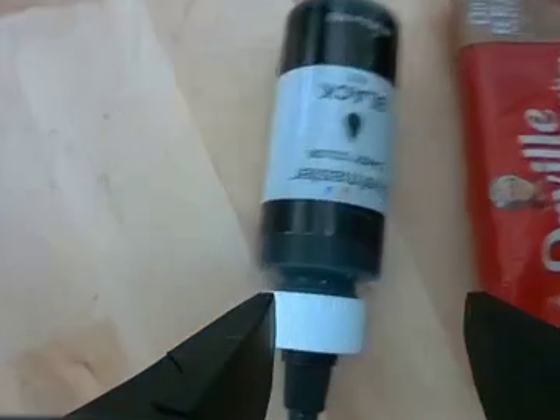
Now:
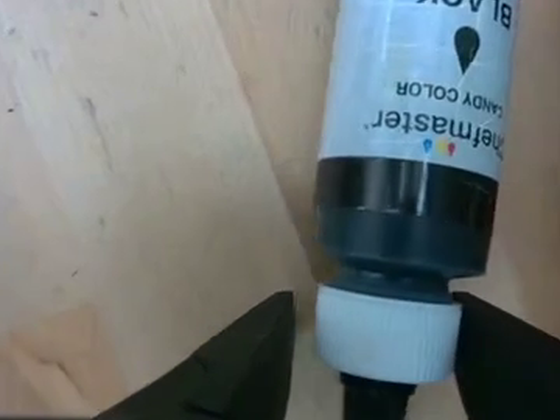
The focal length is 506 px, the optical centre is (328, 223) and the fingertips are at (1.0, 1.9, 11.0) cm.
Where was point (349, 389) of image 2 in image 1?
[288, 364]
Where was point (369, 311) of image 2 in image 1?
[298, 303]
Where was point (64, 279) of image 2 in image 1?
[88, 301]
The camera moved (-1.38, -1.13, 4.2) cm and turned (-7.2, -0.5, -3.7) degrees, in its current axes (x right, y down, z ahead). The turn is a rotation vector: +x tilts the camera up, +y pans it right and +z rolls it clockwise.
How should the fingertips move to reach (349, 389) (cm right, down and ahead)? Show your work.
Match in image 1: (288, 364)
Lens distortion: small
Without the rotation = (288, 364) rotated by (7.2, 0.5, 3.7) degrees = (287, 295)
Parallax in y = 295 − 389 = -94 px
Pixels from centre = 295 − 223 = 72 px
Depth = (focal length × move down − pixels from centre × move ahead) ÷ parallax = (506 × (-1.13) − 72 × 4.2) ÷ (-94) = (-571.78 − 302.4) ÷ (-94) = -874.18 ÷ (-94) = 9.3 cm
Right of the camera = (x − centre x) × depth ÷ focal length = (349 − 328) × 9.3 ÷ 506 = 0.4 cm
Down from the camera = (y − centre y) × depth ÷ focal length = (389 − 223) × 9.3 ÷ 506 = 3.1 cm
Offset = (right, down, depth) − fingertips = (0.4, 3.1, 9.3) − (1.0, 1.9, 11.0) = (-0.6, 1.2, -1.7) cm
Is that point where the fingertips would close? yes
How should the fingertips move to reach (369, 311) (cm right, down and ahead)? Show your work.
Match in image 1: (298, 303)
Lens distortion: small
Without the rotation = (298, 303) rotated by (7.2, 0.5, 3.7) degrees = (300, 237)
Parallax in y = 237 − 311 = -74 px
Pixels from centre = 237 − 223 = 14 px
Depth = (focal length × move down − pixels from centre × move ahead) ÷ parallax = (506 × (-1.13) − 14 × 4.2) ÷ (-74) = (-571.78 − 58.8) ÷ (-74) = -630.58 ÷ (-74) = 8.5 cm
Right of the camera = (x − centre x) × depth ÷ focal length = (369 − 328) × 8.5 ÷ 506 = 0.7 cm
Down from the camera = (y − centre y) × depth ÷ focal length = (311 − 223) × 8.5 ÷ 506 = 1.5 cm
Offset = (right, down, depth) − fingertips = (0.7, 1.5, 8.5) − (1.0, 1.9, 11.0) = (-0.3, -0.4, -2.5) cm
Is that point where the fingertips would close? maybe
